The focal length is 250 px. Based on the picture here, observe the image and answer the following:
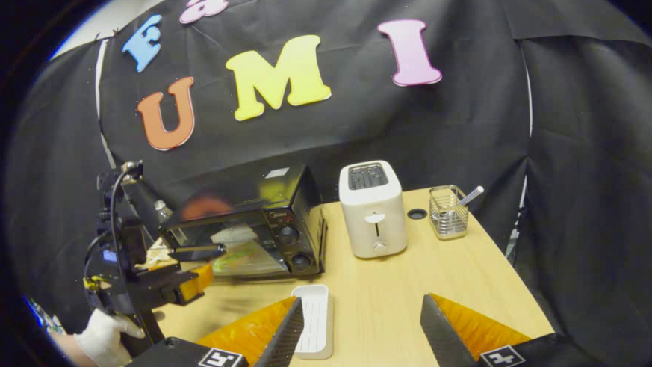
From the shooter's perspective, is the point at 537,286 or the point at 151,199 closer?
the point at 537,286

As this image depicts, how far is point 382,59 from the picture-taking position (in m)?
0.695

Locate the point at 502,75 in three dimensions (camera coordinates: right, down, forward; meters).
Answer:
(0.614, -0.480, 0.607)

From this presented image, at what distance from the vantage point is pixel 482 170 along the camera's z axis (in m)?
0.756

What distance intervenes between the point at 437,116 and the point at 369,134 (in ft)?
0.819

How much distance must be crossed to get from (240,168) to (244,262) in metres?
0.508

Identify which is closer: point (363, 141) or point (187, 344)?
point (187, 344)

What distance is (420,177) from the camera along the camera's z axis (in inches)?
32.04

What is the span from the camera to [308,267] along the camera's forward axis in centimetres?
45.1

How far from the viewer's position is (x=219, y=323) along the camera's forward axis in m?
0.386

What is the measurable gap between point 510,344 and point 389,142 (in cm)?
78.8

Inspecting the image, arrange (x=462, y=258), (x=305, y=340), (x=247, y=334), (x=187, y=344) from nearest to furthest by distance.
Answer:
1. (x=187, y=344)
2. (x=247, y=334)
3. (x=305, y=340)
4. (x=462, y=258)

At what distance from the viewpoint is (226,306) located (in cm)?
43.2

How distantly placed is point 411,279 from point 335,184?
0.522 metres

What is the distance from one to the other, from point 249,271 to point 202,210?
0.611ft

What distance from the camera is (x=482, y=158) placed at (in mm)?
742

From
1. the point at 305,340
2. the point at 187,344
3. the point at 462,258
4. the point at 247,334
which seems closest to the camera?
the point at 187,344

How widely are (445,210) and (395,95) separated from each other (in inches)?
19.13

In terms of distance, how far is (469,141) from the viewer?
2.407 ft

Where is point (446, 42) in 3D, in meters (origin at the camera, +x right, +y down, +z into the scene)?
(0.395, -0.584, 0.619)

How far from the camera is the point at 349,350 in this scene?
0.940 ft

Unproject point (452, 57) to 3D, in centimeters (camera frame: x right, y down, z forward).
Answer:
(41.7, -51.7, 63.9)
